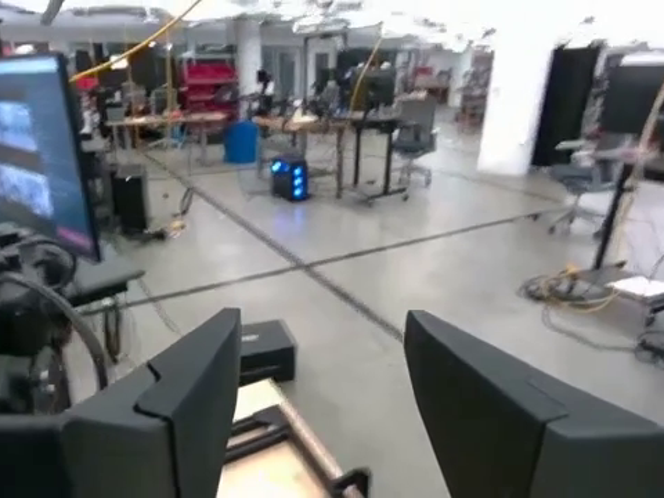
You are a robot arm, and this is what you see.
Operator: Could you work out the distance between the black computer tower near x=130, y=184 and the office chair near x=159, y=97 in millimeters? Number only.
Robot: 2238
